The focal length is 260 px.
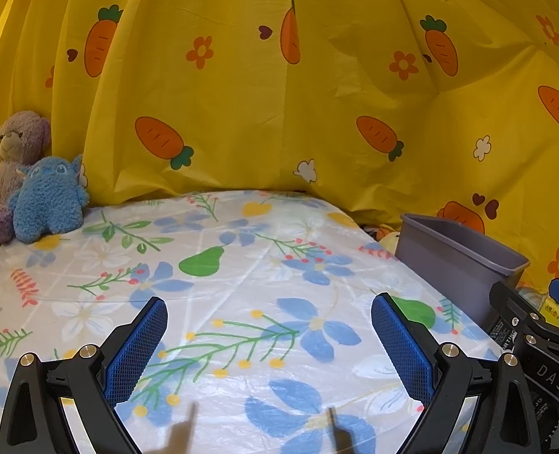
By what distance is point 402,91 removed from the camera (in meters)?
0.560

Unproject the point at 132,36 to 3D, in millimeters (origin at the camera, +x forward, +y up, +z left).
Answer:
(325, 377, 284)

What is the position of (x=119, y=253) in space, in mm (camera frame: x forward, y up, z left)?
(342, -41, 253)

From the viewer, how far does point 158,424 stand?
0.129 meters

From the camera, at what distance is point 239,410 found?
0.157 metres

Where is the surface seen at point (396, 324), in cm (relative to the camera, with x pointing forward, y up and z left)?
(8.5, -3.7, -4.6)

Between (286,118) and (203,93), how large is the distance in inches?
7.68

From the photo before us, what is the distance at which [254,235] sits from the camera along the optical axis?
440 millimetres

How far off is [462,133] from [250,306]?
2.201 ft

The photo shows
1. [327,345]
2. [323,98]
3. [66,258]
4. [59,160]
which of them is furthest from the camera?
[323,98]

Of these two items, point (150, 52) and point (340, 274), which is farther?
point (150, 52)

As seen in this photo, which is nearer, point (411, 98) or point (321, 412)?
point (321, 412)

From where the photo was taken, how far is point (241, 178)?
573mm

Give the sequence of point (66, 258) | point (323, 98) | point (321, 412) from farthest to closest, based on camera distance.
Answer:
point (323, 98), point (66, 258), point (321, 412)

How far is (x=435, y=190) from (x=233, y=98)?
58.3 centimetres

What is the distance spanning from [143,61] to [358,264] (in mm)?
599

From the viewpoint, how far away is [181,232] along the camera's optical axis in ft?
1.398

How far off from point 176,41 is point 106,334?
0.585 meters

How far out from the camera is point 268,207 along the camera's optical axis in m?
0.530

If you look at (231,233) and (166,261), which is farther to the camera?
(231,233)

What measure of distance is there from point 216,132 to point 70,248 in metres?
0.383

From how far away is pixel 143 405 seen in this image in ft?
0.460

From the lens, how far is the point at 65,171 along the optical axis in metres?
0.392
